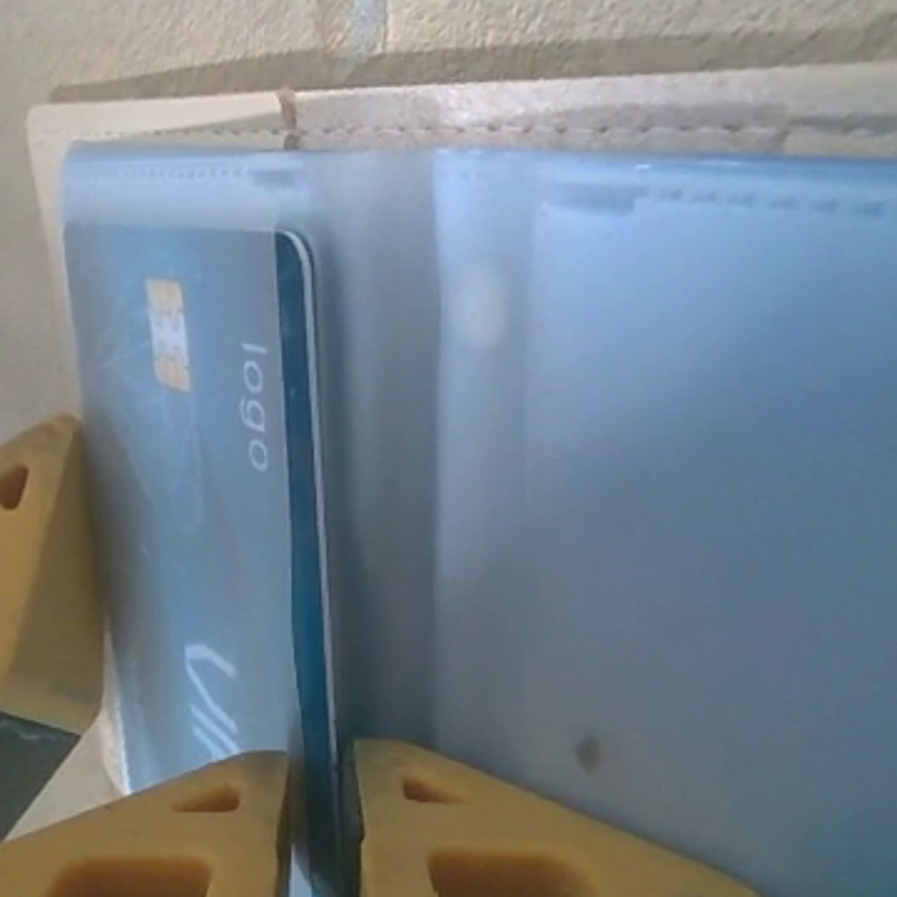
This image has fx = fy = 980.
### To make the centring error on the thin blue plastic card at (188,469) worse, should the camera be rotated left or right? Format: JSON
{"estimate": "right"}

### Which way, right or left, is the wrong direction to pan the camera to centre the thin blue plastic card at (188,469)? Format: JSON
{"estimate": "right"}

